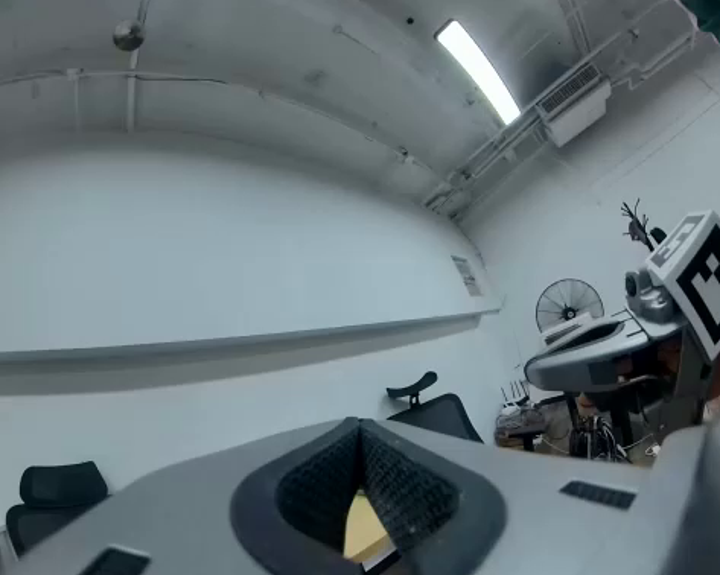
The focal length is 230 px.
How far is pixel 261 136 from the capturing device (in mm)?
1575

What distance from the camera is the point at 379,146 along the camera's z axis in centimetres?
200.5

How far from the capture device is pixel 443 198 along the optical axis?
290.4cm

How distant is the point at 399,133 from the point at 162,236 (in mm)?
2251

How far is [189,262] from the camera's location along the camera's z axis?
0.886m

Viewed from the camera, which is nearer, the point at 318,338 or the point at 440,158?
the point at 318,338

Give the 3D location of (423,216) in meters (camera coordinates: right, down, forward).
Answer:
(0.778, -0.870, 2.709)

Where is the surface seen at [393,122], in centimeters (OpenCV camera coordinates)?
(33.0, -161.4, 198.6)

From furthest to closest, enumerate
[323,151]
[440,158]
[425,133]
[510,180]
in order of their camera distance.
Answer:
1. [510,180]
2. [440,158]
3. [425,133]
4. [323,151]

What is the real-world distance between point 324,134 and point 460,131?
1.543 meters

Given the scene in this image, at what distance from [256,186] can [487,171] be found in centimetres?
314.2

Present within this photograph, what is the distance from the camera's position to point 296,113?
4.994 ft

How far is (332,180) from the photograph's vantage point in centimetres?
193.4

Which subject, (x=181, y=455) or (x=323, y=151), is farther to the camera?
(x=323, y=151)

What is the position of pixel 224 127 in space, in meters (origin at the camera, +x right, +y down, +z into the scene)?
(-0.996, -1.228, 1.386)

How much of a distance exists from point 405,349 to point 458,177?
2.225 meters

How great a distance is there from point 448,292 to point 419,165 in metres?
1.346

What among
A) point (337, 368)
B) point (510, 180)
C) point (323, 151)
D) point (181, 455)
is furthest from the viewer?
point (510, 180)

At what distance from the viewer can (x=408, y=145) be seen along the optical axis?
88.86 inches

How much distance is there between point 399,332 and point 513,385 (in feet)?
5.360

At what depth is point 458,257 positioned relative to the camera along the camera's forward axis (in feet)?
8.920

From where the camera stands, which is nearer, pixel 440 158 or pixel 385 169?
pixel 385 169

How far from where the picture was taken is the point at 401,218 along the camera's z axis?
2.322 m
